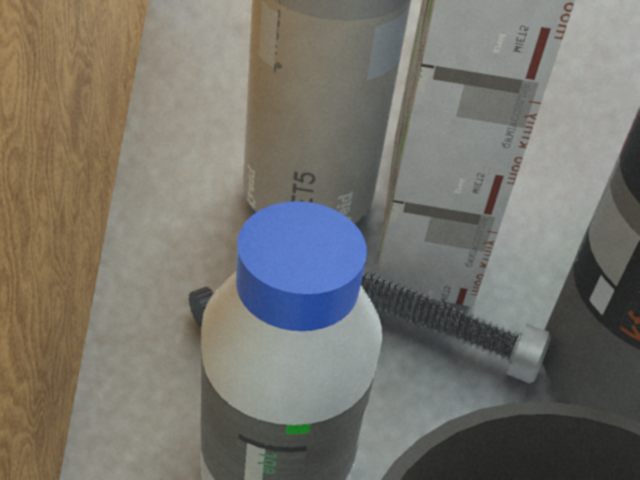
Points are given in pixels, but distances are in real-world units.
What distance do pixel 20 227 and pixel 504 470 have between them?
0.400 ft

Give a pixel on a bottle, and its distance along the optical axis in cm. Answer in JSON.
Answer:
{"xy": [288, 350], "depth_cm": 20.9}

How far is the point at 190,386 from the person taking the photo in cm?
29.3

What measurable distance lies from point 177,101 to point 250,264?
0.705 ft

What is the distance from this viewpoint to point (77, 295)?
0.283 metres

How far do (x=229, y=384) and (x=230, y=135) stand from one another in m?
0.189

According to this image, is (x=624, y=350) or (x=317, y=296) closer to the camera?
(x=317, y=296)

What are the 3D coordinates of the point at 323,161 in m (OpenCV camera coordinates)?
(0.001, -0.028, 0.319)

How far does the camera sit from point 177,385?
0.962 feet

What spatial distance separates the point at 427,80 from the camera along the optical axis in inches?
10.43

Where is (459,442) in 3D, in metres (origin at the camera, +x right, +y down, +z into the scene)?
(0.029, 0.042, 0.185)

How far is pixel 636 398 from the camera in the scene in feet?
0.930

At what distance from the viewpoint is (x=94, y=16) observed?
0.961ft

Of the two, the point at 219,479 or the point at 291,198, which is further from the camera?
the point at 291,198

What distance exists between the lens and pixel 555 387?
307mm

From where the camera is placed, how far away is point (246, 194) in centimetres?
35.2

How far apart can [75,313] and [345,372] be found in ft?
0.347

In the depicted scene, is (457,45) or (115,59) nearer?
(457,45)
